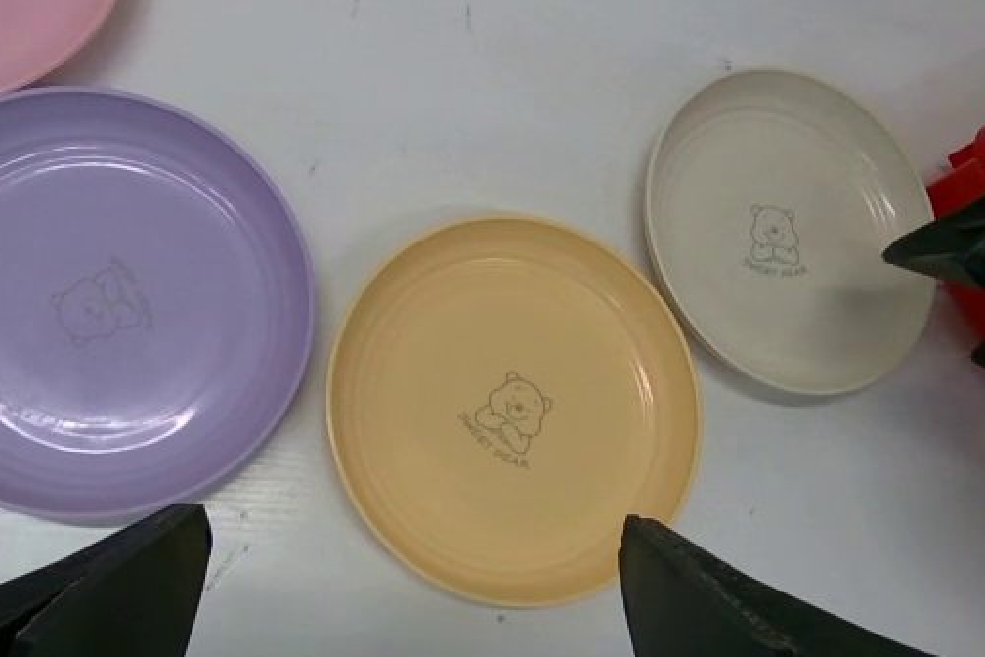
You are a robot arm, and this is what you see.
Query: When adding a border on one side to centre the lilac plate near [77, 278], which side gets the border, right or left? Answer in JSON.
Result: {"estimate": "left"}
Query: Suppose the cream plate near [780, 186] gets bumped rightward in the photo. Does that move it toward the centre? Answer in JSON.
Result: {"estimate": "no"}
